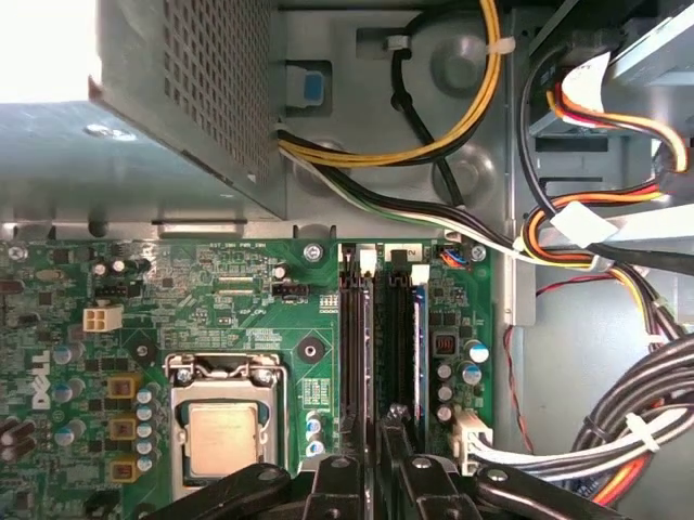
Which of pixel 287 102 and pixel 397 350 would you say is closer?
pixel 397 350

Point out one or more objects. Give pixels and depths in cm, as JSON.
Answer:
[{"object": "perforated grey power supply box", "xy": [207, 87], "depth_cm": 8.8}, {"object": "green motherboard", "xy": [217, 294], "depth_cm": 19.0}]

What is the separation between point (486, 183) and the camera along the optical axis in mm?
200

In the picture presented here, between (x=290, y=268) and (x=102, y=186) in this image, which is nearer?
(x=102, y=186)

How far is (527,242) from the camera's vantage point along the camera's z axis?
0.168m

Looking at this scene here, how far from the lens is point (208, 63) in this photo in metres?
0.089

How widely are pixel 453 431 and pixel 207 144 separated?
147 mm

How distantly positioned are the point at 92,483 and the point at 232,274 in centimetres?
11.3

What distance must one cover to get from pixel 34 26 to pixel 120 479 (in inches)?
7.69

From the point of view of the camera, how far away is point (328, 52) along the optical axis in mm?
200

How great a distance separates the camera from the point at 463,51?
0.199 metres

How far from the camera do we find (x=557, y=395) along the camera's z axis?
0.672ft

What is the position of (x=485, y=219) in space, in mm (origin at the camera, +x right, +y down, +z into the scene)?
(65, -22, 199)

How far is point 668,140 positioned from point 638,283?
63 mm

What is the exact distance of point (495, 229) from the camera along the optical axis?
199 millimetres

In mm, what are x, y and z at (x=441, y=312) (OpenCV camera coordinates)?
(42, 21, 189)

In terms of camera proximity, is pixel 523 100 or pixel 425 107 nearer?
pixel 523 100

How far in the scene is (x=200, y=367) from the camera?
0.613ft
